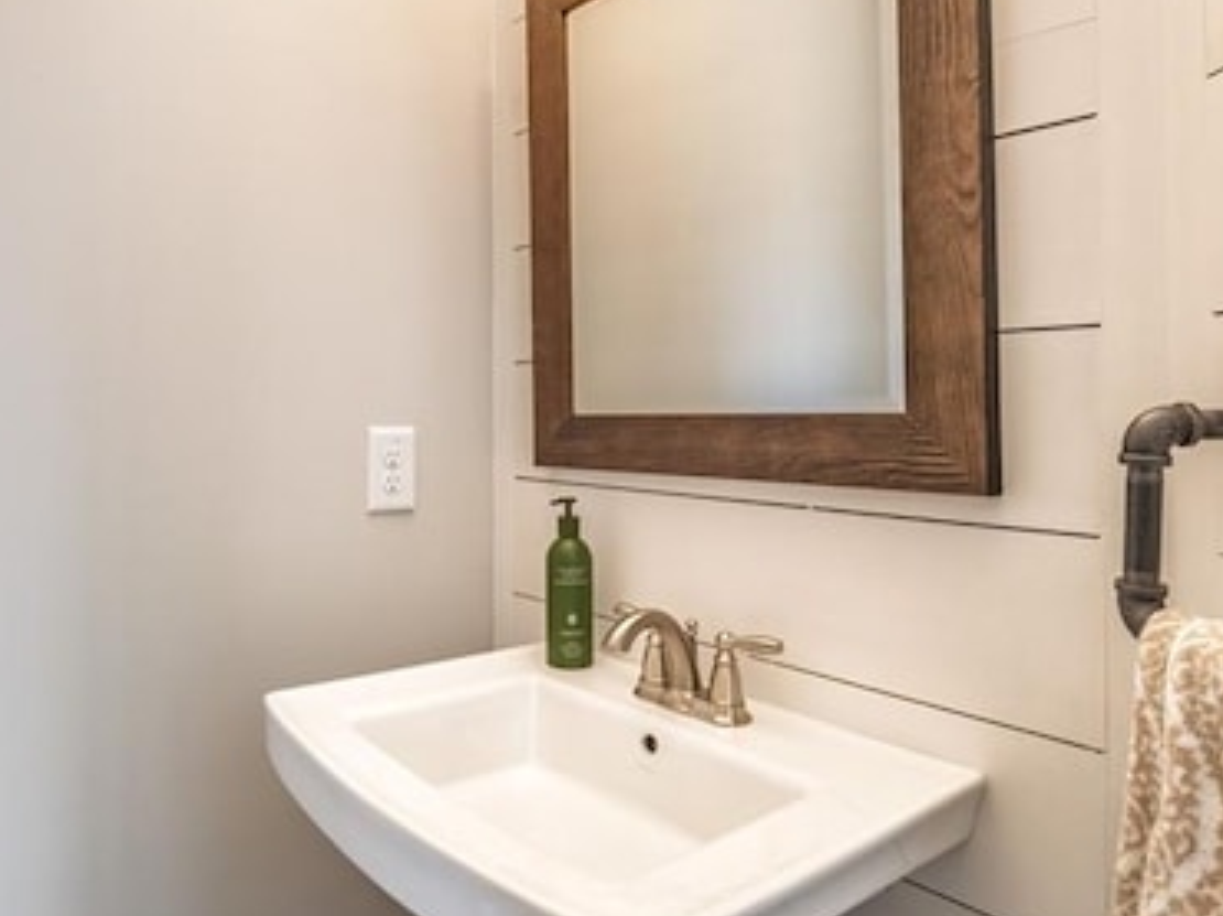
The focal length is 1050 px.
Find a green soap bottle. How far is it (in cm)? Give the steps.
Location: (570, 593)
Opposite edges: (566, 497), (570, 666)
Span in the image = √((570 − 566)² + (666 − 497)²) = 169 px
Physical span ≈ 19.9 cm
Depth = focal length × physical span ÷ span in the image = 1050 × 19.9 ÷ 169 = 123.6 cm
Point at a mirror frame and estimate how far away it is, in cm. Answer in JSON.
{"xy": [930, 143], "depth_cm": 94.5}
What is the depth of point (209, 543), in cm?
121.9
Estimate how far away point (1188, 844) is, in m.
0.63
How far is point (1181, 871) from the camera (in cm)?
63.7
